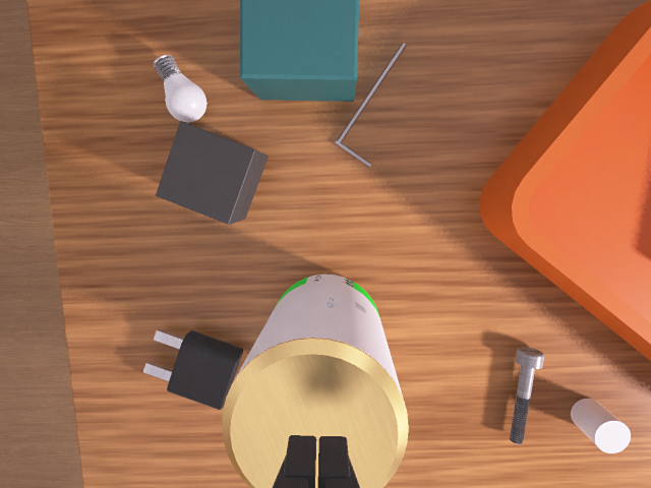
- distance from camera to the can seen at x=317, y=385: 15 centimeters
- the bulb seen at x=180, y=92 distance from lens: 24 centimeters
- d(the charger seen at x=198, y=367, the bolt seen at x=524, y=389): 19 centimeters
